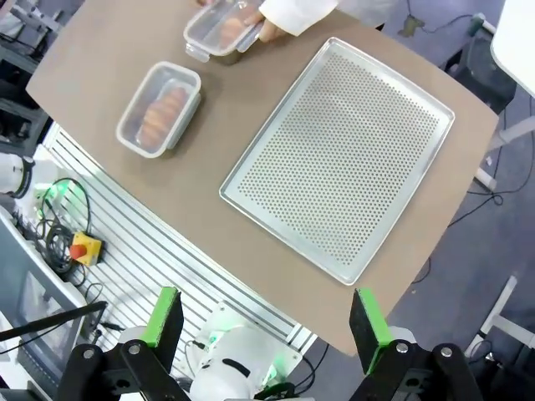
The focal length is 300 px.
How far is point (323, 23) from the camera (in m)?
0.573
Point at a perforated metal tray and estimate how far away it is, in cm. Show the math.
Pixel: (328, 175)
Edge pixels: (273, 111), (406, 202)
Size in the image = √((406 − 273)² + (202 − 111)²) = 161 px
Real size ≈ 31.0 cm
Depth = focal length × real size ÷ size in the image = 300 × 31.0 ÷ 161 = 57.8 cm
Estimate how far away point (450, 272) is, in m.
1.311
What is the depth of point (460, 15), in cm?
137.3
